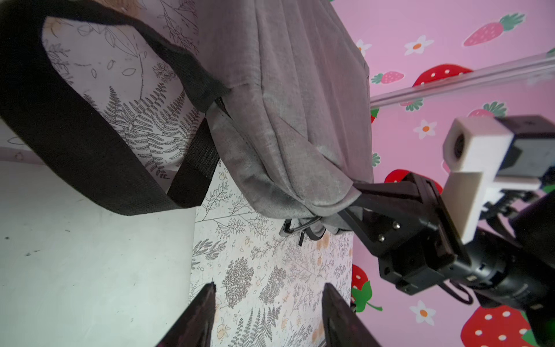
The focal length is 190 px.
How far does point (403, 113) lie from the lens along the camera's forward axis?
2.283 ft

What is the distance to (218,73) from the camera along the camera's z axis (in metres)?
0.15

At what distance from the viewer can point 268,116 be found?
144 mm

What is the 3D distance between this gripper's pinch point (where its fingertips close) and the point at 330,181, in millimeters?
90

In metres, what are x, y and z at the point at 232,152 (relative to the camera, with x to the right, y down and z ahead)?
(-0.035, -0.019, 0.167)

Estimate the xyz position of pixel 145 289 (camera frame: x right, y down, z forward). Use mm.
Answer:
(-117, 97, 178)

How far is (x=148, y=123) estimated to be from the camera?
18.5 centimetres

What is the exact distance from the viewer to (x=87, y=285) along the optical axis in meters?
0.15

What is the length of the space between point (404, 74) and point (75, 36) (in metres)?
0.79

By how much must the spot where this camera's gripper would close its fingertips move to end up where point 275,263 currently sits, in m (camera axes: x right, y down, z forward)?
(0.004, 0.090, 0.238)

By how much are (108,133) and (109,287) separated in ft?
0.38

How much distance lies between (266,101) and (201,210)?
0.14 m

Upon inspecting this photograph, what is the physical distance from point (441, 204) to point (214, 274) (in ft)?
0.84

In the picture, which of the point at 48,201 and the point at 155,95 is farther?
the point at 155,95

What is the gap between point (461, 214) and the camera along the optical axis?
0.519 ft

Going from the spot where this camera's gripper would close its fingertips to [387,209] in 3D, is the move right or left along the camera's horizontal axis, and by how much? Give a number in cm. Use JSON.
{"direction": "right", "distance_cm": 9.9}

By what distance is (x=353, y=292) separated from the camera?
0.71m

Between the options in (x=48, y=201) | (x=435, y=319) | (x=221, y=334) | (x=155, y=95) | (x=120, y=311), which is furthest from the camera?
(x=435, y=319)

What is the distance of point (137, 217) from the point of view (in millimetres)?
175

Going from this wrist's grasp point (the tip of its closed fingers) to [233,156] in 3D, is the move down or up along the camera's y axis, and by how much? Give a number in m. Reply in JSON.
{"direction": "up", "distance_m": 0.067}

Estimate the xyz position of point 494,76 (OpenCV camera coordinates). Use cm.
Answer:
(63.4, -26.9, 55.5)

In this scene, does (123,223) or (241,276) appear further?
(241,276)

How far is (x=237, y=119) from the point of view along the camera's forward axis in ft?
0.48

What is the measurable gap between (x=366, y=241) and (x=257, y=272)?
0.599 ft

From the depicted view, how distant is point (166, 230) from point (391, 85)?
806 mm

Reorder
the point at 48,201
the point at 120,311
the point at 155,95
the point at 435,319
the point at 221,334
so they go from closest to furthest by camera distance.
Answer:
the point at 48,201 < the point at 120,311 < the point at 155,95 < the point at 221,334 < the point at 435,319

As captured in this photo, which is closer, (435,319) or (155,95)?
(155,95)
